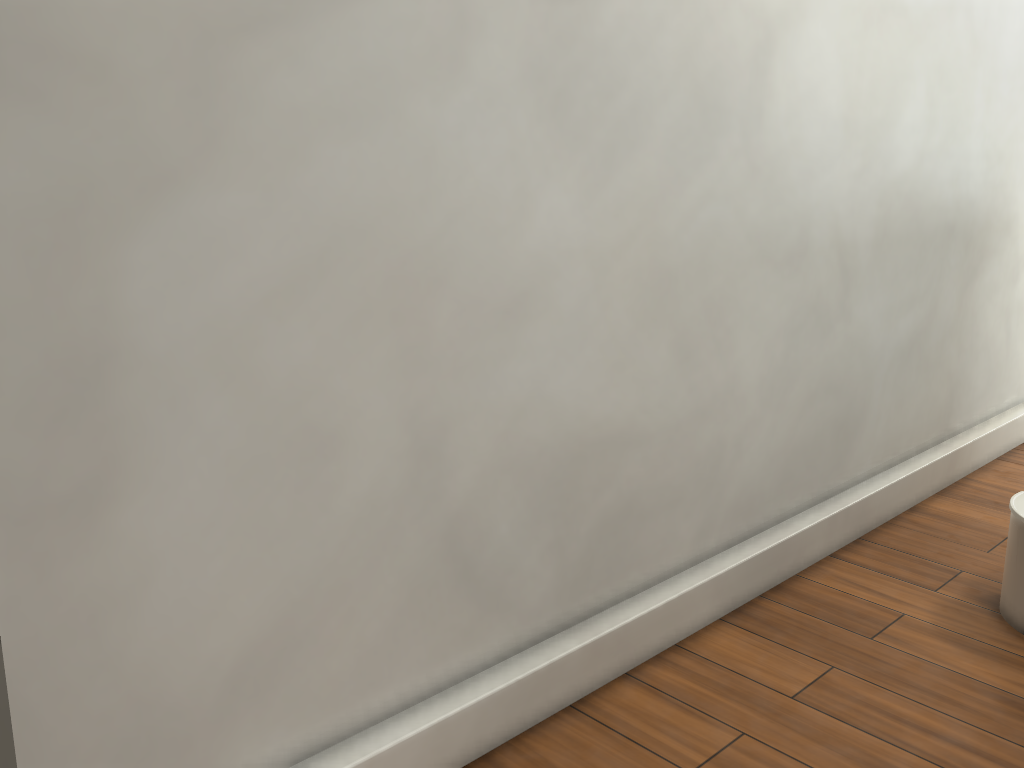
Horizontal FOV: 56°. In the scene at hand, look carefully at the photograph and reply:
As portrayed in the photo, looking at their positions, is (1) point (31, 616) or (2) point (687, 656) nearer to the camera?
(1) point (31, 616)

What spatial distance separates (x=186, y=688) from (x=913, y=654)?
1.253 meters

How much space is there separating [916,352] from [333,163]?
5.710 feet

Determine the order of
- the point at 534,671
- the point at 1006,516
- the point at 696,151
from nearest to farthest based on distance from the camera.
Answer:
the point at 534,671 → the point at 696,151 → the point at 1006,516

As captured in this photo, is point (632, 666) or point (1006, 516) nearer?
point (632, 666)

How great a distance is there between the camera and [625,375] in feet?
5.128

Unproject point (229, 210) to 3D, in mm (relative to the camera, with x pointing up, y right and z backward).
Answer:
(184, -299, -1026)

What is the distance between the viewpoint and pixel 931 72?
212.9cm

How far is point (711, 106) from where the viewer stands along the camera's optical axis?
5.208ft

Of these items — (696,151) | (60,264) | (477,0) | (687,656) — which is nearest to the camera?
(60,264)

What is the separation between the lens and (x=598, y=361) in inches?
59.37

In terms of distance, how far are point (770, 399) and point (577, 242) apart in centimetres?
68.0

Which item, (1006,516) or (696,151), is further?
(1006,516)

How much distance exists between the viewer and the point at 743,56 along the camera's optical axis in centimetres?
162.3

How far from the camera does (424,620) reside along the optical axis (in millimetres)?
1348

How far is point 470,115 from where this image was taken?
1.232m

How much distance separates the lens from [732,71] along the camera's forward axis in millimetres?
1610

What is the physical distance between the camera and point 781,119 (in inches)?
68.58

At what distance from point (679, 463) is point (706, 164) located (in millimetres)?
519

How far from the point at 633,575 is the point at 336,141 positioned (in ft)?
3.085

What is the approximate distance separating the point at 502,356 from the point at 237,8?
0.570 metres

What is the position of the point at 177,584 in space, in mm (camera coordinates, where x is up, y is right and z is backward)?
(-221, -368, -1067)

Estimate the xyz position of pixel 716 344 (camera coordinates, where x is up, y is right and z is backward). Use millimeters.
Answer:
(71, 366, -1733)
